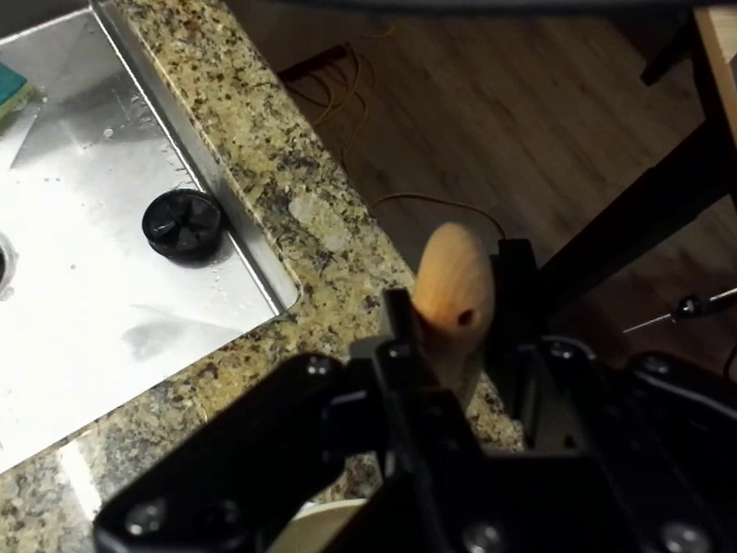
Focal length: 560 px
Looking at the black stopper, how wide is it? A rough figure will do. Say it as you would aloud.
Nine centimetres

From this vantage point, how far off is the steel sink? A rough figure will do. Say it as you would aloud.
Sixty centimetres

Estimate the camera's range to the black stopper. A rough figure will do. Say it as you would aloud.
Sixty-two centimetres

